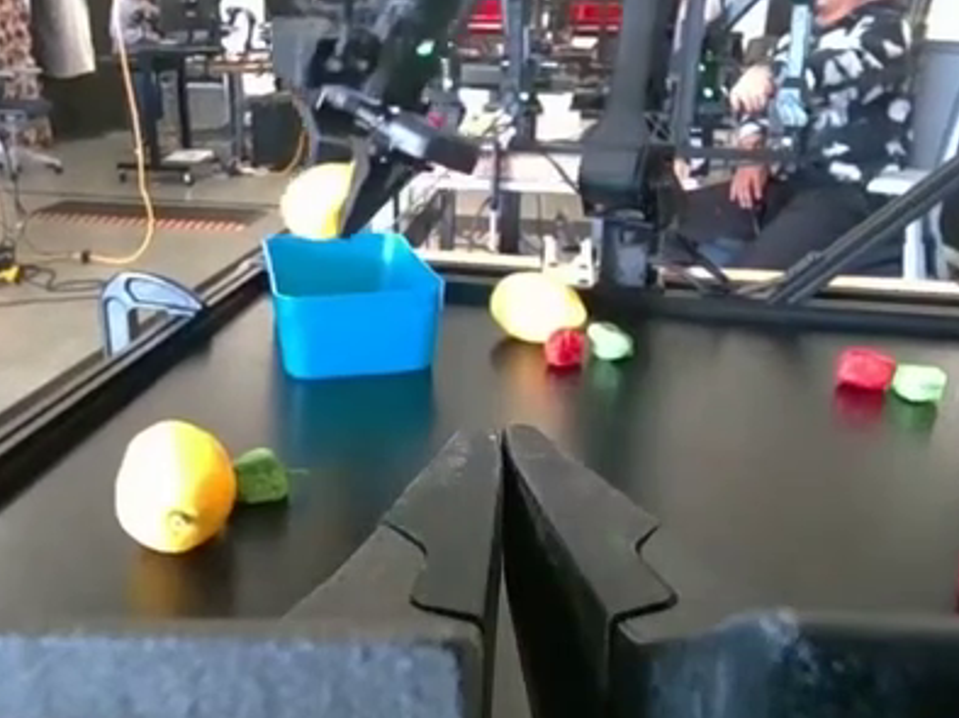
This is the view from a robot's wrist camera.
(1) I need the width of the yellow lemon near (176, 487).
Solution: To grasp the yellow lemon near (176, 487), the gripper must open about 2.1 inches.
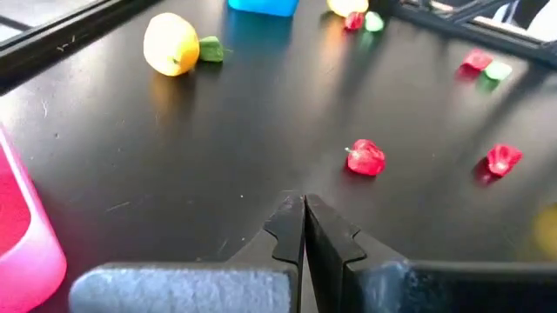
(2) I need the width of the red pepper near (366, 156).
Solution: To grasp the red pepper near (366, 156), the gripper must open about 1.3 inches.
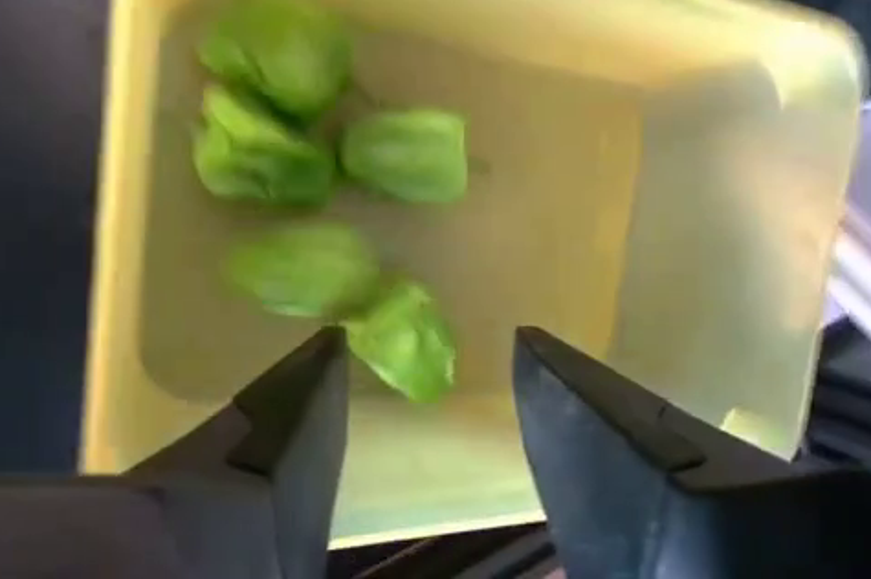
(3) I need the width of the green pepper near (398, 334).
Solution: To grasp the green pepper near (398, 334), the gripper must open about 0.9 inches.
